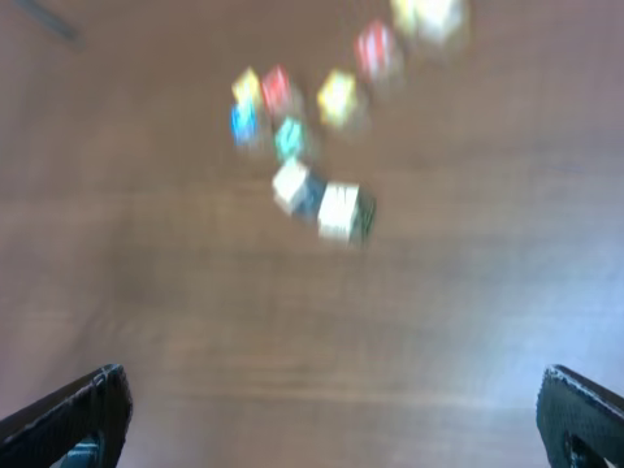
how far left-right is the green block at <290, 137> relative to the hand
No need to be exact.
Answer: Left 0.04 meters
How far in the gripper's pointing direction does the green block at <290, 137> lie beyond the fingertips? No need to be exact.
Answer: Roughly 0.31 meters
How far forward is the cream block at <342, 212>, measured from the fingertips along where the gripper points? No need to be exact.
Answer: Roughly 0.23 meters
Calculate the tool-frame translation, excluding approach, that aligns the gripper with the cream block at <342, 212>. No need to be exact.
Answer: Right 0.01 meters, down 0.05 meters
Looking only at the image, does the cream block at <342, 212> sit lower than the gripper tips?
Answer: No
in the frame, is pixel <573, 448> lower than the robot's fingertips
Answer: Yes
